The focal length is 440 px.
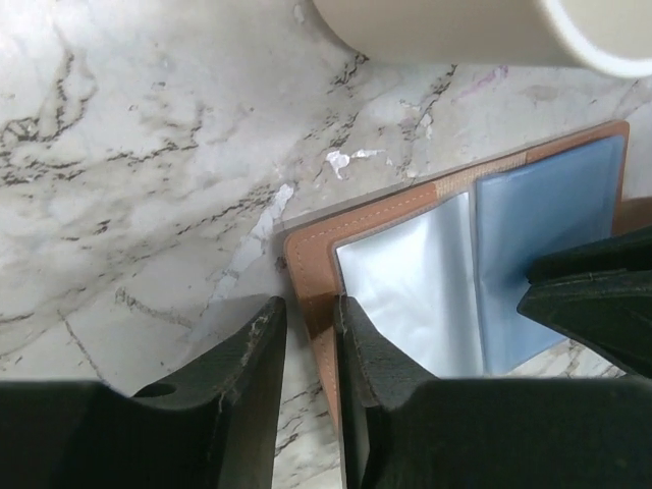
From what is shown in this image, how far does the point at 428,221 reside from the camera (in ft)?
0.535

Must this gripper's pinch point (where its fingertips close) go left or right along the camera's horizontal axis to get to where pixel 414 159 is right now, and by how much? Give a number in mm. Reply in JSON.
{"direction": "right", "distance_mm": 36}

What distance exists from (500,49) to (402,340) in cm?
11.9

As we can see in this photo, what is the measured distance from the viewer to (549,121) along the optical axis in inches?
6.84

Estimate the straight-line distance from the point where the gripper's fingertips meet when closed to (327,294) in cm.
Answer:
0.9

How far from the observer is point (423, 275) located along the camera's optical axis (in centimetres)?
16.9

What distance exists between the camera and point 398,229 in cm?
15.9

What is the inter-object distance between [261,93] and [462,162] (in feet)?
0.259

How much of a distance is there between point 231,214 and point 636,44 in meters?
0.105

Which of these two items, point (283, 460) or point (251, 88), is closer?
point (251, 88)

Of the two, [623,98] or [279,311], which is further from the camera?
[623,98]

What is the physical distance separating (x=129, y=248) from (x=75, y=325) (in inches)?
1.09

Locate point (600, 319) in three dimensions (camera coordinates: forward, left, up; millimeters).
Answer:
(157, -100, -27)

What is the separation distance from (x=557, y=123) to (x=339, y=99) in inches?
3.84

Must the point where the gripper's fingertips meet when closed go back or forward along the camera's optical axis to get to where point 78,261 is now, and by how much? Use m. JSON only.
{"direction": "back", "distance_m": 0.027}

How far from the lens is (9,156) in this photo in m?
0.108

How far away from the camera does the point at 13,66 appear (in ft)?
0.336

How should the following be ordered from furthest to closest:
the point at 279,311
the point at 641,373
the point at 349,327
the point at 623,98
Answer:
1. the point at 623,98
2. the point at 641,373
3. the point at 279,311
4. the point at 349,327

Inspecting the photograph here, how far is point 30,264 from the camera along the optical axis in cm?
11.8

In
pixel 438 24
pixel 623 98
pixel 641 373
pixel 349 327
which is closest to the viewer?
pixel 438 24

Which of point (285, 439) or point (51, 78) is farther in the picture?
point (285, 439)

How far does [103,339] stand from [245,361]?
6.6 centimetres

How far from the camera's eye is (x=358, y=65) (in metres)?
0.135

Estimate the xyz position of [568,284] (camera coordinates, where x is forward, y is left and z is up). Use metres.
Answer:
(0.161, -0.090, -0.015)

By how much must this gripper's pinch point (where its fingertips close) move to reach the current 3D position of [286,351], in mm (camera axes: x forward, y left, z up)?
(11, 9, -19)

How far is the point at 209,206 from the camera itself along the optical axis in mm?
131

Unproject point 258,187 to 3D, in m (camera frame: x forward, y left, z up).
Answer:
(0.135, 0.021, 0.017)
